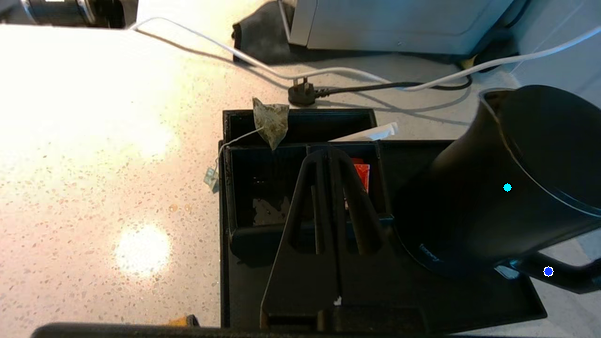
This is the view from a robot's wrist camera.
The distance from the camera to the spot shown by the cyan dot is 22.2 centimeters.
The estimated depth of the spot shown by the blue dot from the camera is 30.2 centimeters.
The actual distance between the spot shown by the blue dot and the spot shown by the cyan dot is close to 15.2 centimeters.
